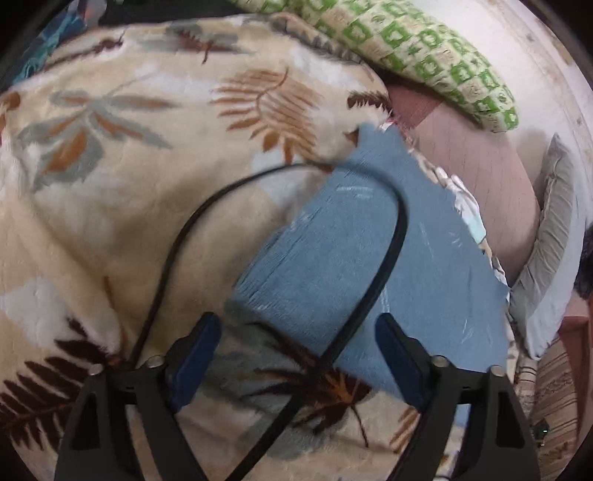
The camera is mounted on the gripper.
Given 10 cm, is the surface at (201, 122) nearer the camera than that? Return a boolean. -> False
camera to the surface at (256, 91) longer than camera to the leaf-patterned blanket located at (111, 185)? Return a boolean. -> True
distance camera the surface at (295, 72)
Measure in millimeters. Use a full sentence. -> Measured from the camera, the surface at (295, 72) is 224 mm away.
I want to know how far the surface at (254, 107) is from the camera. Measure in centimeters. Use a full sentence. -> The z-distance from the camera to the surface at (254, 107) is 17.3 cm.
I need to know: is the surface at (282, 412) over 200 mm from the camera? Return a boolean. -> False
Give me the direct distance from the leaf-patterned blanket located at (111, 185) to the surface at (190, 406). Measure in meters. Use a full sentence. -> The actual distance between the leaf-patterned blanket located at (111, 185) and the surface at (190, 406) is close to 0.129 m.
